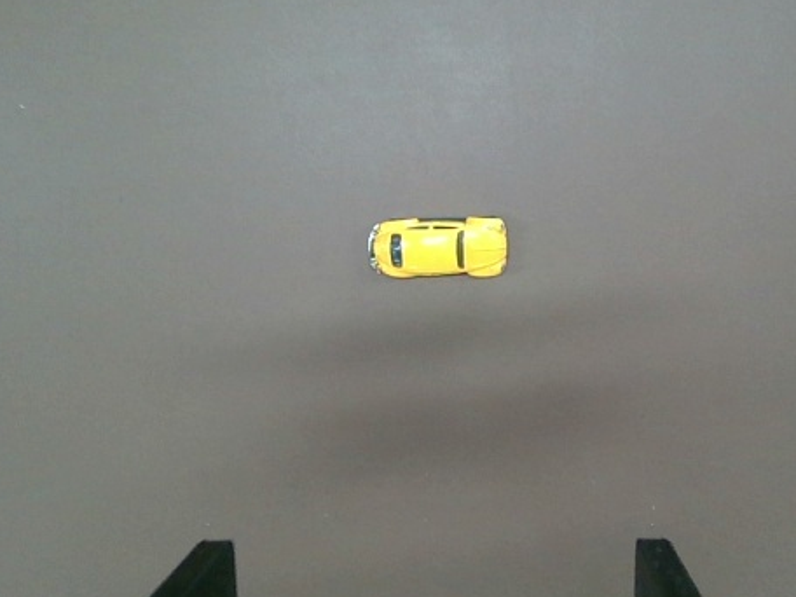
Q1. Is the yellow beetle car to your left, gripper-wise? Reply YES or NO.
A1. YES

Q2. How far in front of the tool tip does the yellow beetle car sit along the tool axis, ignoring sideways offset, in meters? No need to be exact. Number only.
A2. 0.37

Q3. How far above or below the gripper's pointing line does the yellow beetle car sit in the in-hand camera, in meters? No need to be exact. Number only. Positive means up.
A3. 0.07

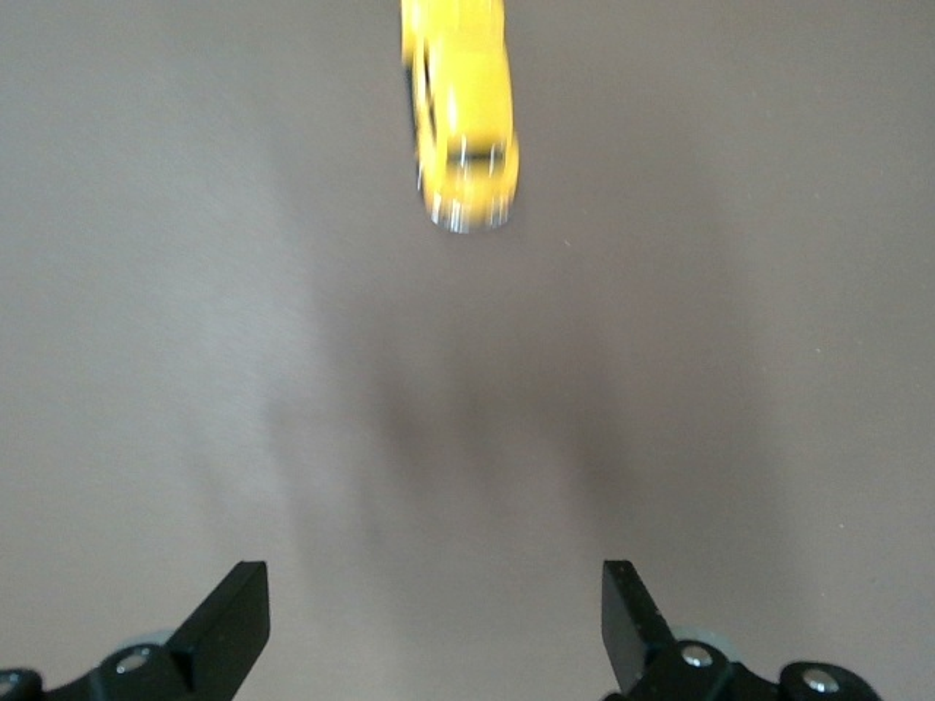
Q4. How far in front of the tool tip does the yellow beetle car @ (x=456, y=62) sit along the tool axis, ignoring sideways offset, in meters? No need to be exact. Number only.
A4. 0.09

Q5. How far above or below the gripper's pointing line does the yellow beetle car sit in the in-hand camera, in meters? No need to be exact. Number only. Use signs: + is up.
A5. 0.18

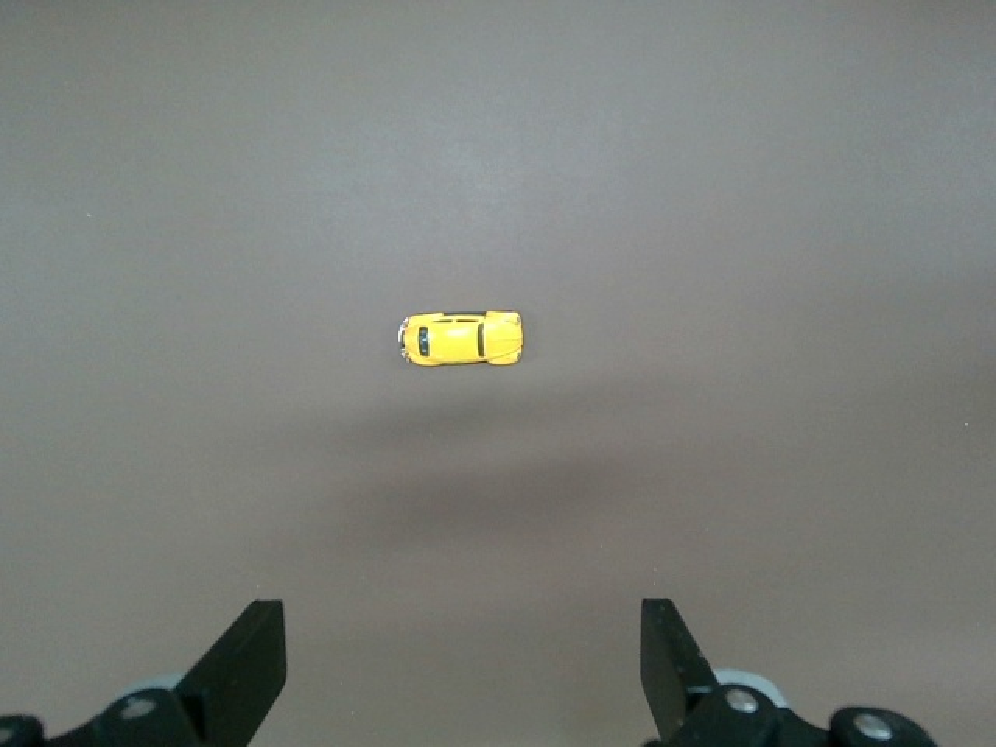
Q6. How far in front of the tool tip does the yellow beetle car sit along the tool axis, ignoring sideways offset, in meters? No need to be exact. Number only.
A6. 0.36

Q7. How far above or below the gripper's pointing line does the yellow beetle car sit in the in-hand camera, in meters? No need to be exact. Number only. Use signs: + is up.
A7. 0.07

